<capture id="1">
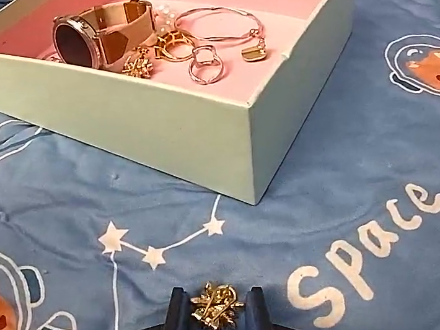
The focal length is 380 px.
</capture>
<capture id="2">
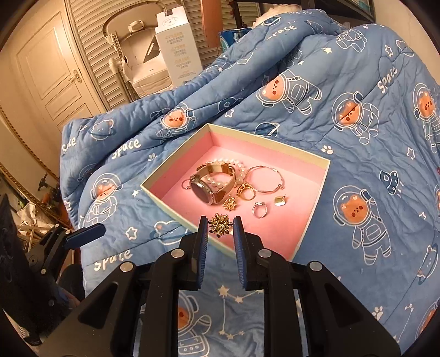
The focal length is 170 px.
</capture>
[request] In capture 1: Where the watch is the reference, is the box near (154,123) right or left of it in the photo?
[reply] Right.
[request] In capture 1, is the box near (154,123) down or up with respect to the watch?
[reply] Down.
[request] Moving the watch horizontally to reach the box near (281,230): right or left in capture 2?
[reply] Right.
